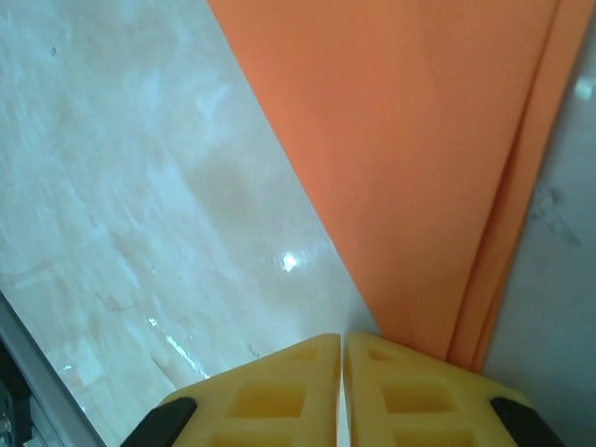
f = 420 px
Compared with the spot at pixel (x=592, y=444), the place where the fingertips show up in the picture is higher.
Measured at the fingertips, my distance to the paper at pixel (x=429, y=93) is 0.059 m.
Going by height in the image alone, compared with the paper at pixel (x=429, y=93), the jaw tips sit lower.
